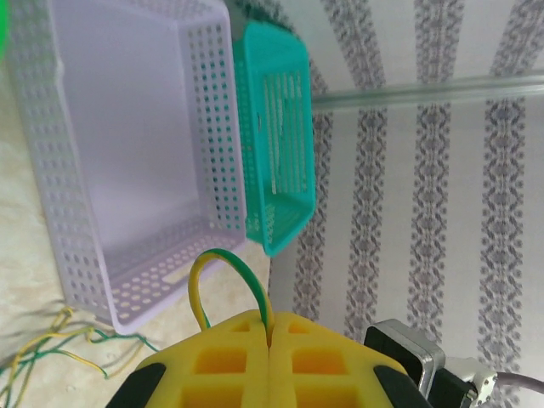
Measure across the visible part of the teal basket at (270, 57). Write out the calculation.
True size ≈ 35.6 cm
Edges: (269, 23), (284, 246)
Size in the image = √((284 - 269)² + (246 - 23)²) = 224 px
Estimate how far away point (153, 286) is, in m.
0.38
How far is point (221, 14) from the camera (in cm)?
43.4
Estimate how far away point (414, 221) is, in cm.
74.5
